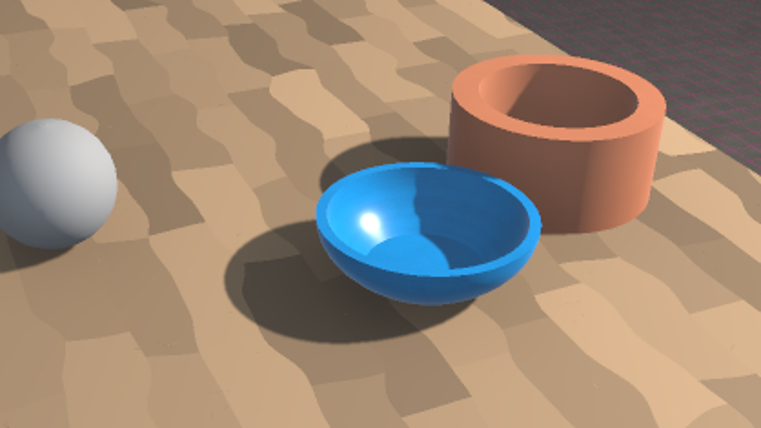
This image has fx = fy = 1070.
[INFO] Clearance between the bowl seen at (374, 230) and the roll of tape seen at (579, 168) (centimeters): 1.0
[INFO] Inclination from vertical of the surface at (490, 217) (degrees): 36
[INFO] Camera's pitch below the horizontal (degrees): 30
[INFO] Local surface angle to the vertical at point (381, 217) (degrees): 45
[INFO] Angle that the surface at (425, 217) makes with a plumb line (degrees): 48
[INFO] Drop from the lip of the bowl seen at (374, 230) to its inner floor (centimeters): 2.5
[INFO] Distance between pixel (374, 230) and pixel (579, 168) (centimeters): 9.6
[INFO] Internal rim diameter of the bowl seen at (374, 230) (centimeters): 8.5
